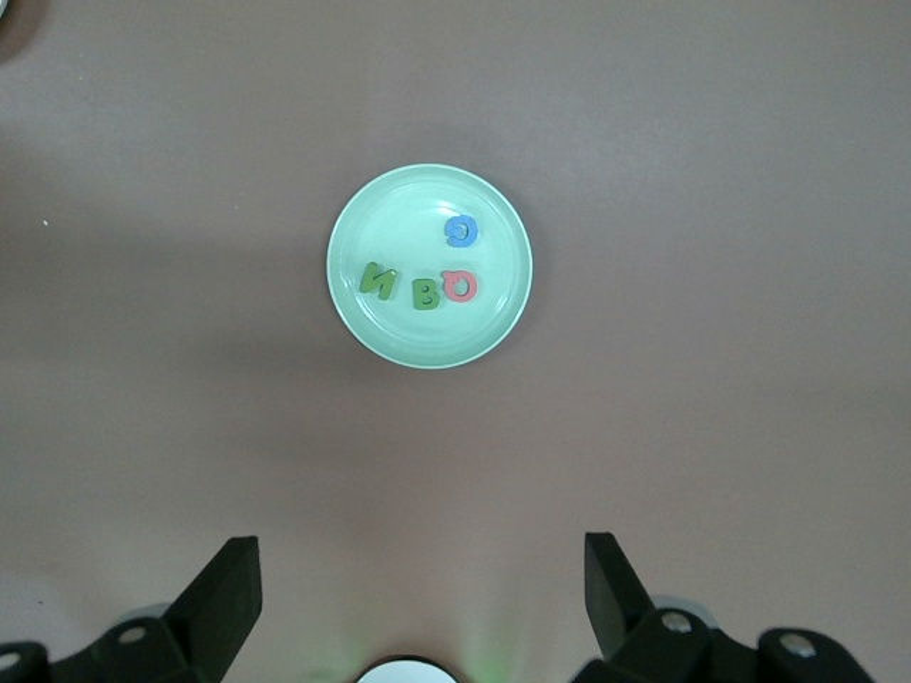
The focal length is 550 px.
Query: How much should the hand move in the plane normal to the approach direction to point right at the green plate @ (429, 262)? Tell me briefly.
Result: Move 1 cm to the left and 10 cm up.
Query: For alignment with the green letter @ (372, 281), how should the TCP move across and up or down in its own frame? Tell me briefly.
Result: Shift 7 cm to the left and 8 cm up.
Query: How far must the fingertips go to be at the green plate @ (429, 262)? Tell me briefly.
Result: Distance is 41 cm.
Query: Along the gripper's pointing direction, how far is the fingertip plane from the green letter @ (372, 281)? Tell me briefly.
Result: 40 cm more.
